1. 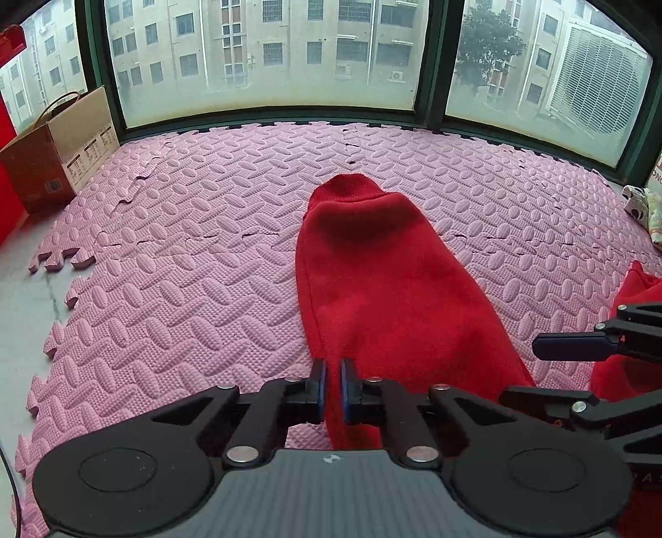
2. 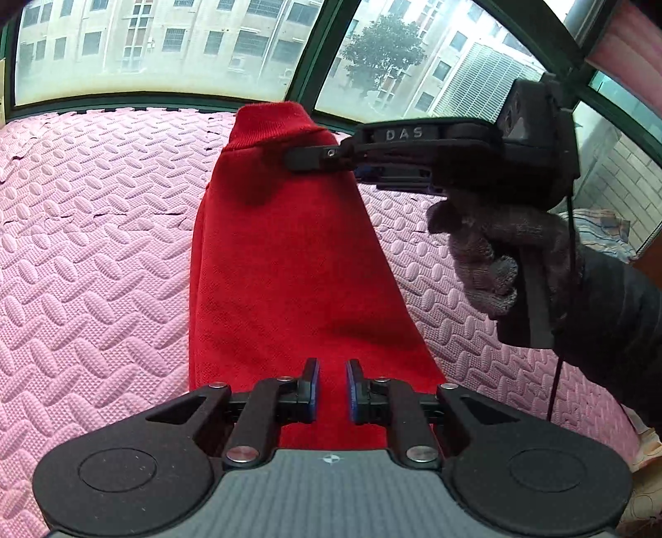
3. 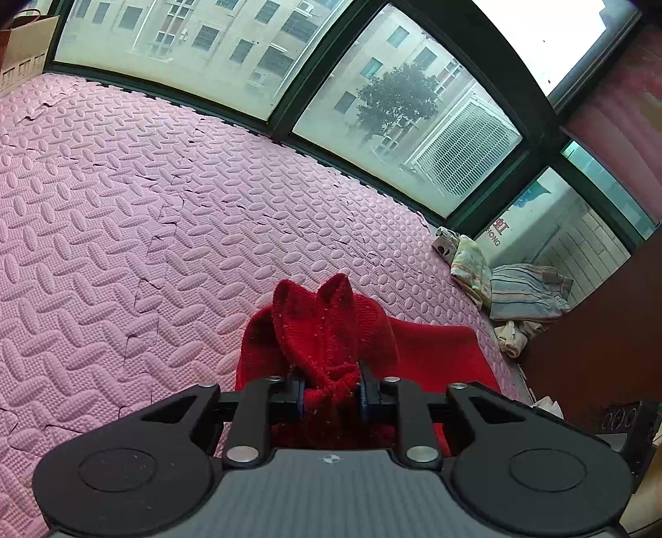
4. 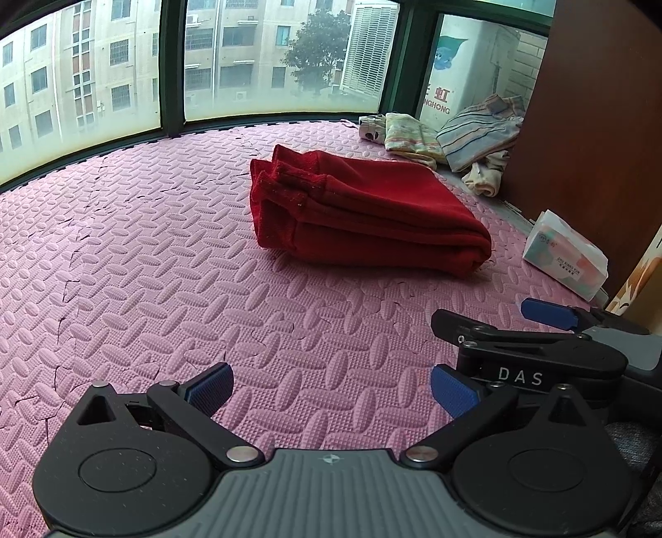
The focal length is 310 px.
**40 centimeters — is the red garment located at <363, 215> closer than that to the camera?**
Yep

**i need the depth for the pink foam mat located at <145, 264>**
Approximately 26.9 centimeters

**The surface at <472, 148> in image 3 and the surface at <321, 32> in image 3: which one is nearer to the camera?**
The surface at <321, 32> in image 3

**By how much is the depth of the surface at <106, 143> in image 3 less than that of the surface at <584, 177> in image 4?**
6.1 centimeters

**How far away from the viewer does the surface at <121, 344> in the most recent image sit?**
Approximately 20.1 centimeters

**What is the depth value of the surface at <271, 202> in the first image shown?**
Approximately 29.1 centimeters

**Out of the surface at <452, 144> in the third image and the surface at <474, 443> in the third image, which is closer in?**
The surface at <474, 443> in the third image

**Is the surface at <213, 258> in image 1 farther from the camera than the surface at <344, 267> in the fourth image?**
Nope

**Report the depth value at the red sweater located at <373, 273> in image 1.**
Approximately 21.8 centimeters

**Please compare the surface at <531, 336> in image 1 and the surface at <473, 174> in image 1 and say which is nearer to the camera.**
The surface at <531, 336> in image 1

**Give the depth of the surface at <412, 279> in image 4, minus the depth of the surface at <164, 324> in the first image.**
9.8 centimeters

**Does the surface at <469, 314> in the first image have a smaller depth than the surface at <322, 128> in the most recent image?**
Yep

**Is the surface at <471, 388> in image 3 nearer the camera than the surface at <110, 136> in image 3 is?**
Yep

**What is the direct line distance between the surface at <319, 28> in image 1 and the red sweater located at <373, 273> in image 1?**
Approximately 43.3 centimeters

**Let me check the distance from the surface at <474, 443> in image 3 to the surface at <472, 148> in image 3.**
Approximately 86.4 centimeters

